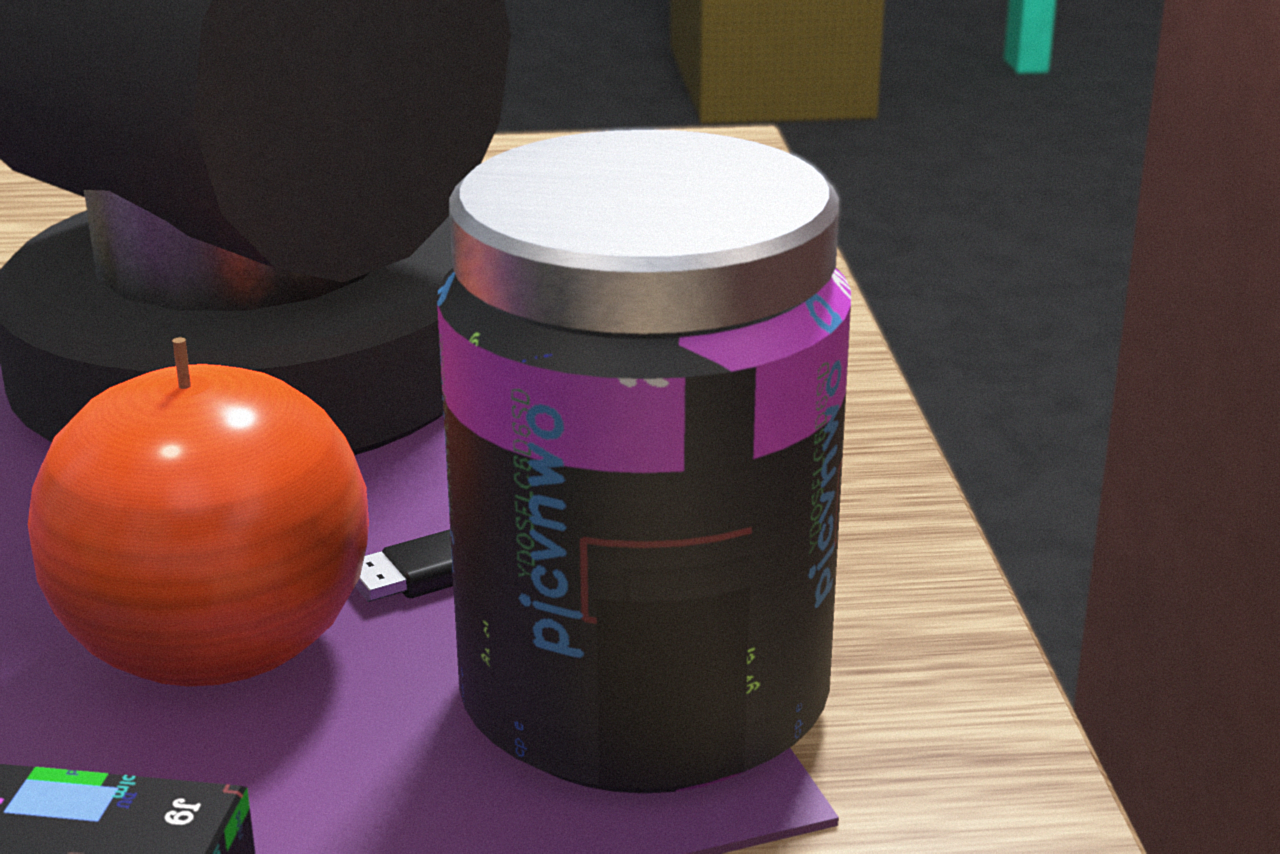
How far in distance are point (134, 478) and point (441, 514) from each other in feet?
0.362

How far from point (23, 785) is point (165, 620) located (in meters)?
0.051

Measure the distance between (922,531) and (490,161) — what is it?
0.159 m

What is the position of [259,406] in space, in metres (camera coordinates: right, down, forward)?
(-0.076, -0.004, 0.368)

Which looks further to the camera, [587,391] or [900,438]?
[900,438]

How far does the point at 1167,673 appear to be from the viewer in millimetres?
762

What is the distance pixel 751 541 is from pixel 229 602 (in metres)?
0.104

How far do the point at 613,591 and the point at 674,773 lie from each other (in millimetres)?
42

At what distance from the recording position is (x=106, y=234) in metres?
0.479

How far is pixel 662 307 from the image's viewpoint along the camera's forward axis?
0.305 metres

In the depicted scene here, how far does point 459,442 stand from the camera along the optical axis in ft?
1.103

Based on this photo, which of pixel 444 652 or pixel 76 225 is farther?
pixel 76 225

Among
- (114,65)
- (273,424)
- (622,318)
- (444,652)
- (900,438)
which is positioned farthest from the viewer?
(900,438)

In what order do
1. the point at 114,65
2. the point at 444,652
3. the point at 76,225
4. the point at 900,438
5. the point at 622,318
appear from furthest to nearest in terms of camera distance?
the point at 76,225 > the point at 900,438 > the point at 114,65 > the point at 444,652 > the point at 622,318

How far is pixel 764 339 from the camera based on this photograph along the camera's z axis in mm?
315

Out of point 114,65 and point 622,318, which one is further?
point 114,65

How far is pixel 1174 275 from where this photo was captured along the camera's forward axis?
2.413 ft

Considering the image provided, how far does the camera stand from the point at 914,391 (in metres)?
2.409

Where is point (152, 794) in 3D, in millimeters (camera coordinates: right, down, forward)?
(-82, 62, 309)

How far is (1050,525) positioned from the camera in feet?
6.886

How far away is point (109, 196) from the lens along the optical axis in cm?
46.9

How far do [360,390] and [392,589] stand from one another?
7.3 centimetres

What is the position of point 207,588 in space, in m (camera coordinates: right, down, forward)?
(-0.083, 0.031, 0.353)
